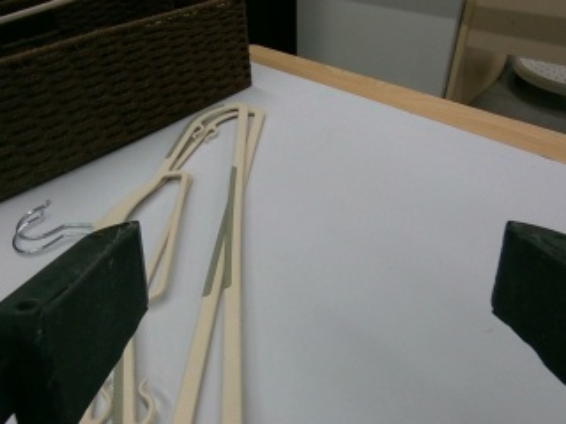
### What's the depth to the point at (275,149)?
It's about 42.3cm away.

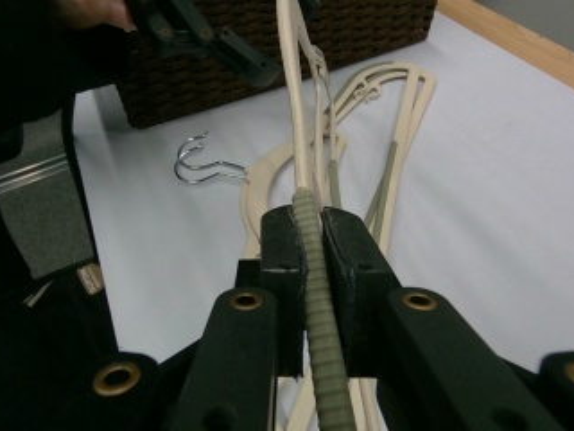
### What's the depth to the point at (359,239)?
It's about 9.0cm away.

